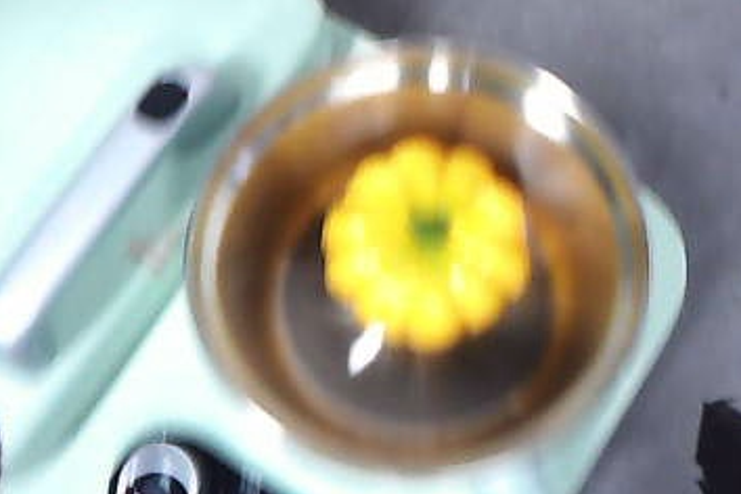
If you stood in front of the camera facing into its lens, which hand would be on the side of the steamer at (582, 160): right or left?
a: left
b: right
a
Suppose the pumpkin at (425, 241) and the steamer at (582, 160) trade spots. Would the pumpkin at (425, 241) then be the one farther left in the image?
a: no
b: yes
a
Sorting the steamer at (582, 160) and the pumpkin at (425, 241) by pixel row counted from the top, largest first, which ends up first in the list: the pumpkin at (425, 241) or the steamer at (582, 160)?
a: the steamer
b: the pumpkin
b
